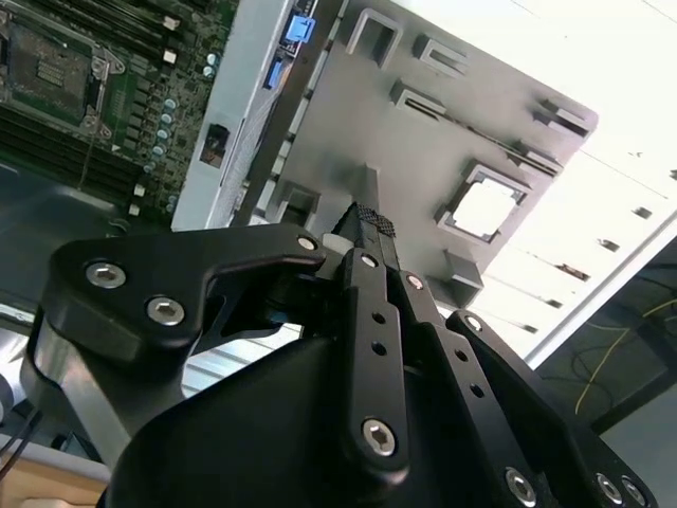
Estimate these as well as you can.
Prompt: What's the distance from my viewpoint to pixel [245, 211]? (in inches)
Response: About 14.8 inches.

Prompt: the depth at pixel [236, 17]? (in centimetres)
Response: About 16.0 centimetres.

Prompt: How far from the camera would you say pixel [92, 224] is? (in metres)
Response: About 0.352 metres.

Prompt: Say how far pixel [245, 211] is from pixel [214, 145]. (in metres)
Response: About 0.189 metres.

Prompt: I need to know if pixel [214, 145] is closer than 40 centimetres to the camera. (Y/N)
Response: Y.

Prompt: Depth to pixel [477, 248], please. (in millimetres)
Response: About 396 millimetres.

